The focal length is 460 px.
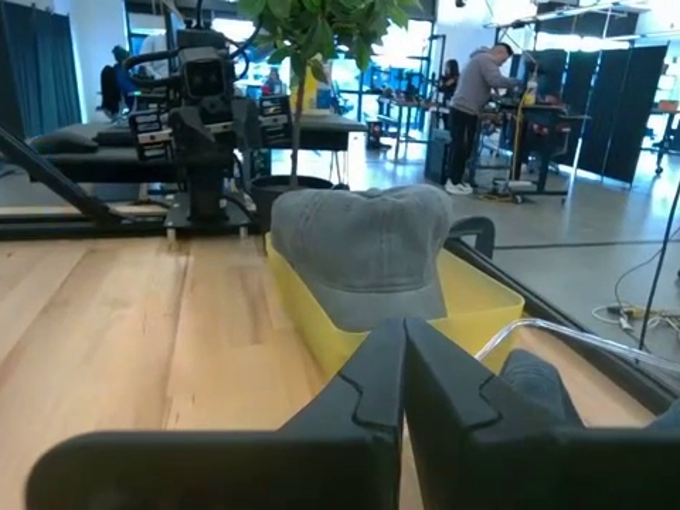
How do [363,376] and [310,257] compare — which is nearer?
[363,376]

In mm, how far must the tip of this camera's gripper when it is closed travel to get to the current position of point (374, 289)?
316

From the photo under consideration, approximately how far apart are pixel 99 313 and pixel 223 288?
0.13 meters

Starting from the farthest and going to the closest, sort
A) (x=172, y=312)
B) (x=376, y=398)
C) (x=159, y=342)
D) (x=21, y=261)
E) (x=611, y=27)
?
(x=611, y=27)
(x=21, y=261)
(x=172, y=312)
(x=159, y=342)
(x=376, y=398)

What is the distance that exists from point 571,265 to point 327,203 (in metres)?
2.98

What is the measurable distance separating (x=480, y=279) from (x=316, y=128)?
701mm

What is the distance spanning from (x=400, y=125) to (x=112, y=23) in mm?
2793

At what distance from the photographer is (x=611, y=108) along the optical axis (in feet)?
14.94

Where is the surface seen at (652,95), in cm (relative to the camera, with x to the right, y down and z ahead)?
(301.2, -153.7, 426.3)

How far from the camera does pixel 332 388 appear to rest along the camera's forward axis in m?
0.07

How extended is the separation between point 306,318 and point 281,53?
0.32 metres

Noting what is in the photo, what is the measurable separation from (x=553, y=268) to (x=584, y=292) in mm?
330

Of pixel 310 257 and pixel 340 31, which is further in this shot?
pixel 340 31

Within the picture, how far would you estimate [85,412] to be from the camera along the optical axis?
0.34 metres

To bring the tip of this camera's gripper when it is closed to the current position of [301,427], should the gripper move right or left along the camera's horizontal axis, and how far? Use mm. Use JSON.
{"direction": "left", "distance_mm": 21}

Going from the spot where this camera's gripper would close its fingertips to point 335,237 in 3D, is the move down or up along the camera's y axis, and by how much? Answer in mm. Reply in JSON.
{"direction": "up", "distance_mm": 35}

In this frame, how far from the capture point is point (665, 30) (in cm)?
409.7

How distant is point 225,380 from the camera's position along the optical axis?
38.9 cm

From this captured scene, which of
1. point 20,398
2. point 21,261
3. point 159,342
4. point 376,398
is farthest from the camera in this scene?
point 21,261

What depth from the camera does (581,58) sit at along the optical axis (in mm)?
4612

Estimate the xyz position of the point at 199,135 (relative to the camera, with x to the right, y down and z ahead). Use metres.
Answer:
(-0.159, -0.136, 0.529)

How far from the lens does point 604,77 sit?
4571 millimetres

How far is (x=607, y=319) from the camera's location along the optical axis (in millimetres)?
2305

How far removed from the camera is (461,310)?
52.3 centimetres

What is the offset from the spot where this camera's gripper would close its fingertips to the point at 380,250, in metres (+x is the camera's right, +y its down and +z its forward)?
(0.022, -0.024, 0.315)

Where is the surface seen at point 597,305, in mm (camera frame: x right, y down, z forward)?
(1418, 278, 2455)
